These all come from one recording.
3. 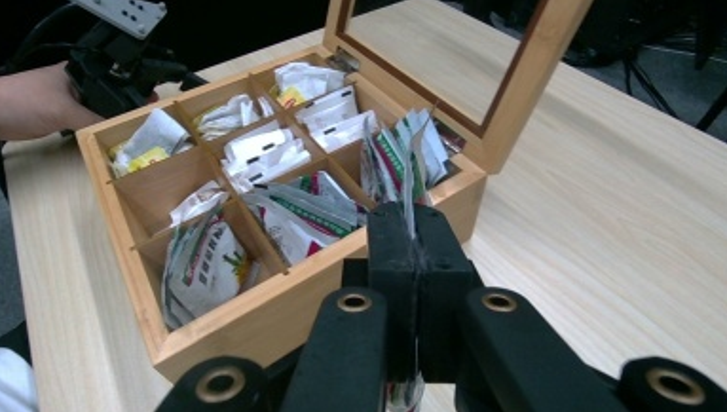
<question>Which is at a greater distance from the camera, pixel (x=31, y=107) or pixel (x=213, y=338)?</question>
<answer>Pixel (x=31, y=107).</answer>
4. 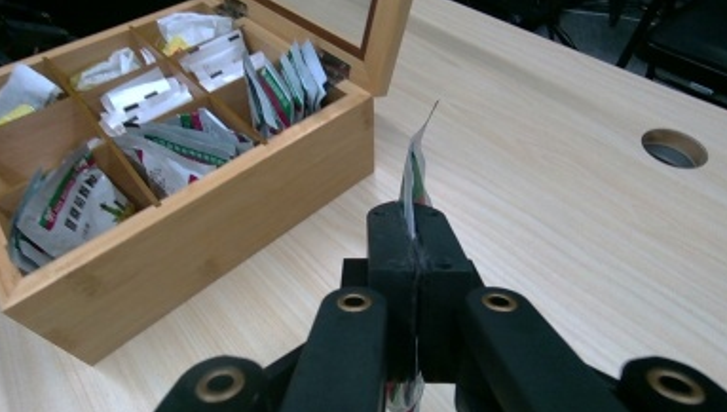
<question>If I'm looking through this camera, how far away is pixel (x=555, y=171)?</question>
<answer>331 mm.</answer>
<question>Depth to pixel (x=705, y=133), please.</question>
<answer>358 mm.</answer>
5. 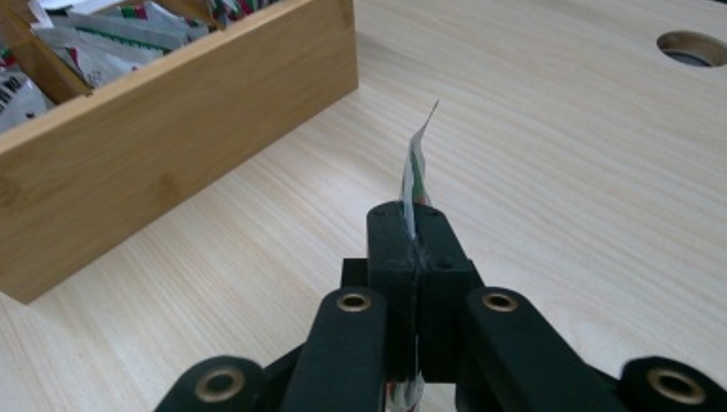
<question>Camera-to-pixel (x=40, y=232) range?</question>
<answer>183 mm.</answer>
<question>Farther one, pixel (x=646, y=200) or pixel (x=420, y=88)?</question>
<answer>Pixel (x=420, y=88).</answer>
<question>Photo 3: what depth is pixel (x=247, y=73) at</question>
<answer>378 mm.</answer>
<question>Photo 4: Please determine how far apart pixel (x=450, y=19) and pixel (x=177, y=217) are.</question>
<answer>413 mm.</answer>
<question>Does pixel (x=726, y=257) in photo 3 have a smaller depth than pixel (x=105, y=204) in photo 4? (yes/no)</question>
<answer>No.</answer>
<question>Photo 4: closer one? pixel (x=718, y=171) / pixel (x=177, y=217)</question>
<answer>Pixel (x=177, y=217).</answer>
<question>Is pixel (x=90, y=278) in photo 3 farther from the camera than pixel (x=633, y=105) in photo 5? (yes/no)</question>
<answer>Yes.</answer>
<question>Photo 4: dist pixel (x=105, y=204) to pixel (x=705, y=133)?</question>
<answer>475 mm.</answer>
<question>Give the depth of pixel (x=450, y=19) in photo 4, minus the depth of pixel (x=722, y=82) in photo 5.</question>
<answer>214 mm.</answer>
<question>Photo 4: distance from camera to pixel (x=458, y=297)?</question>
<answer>79 mm.</answer>
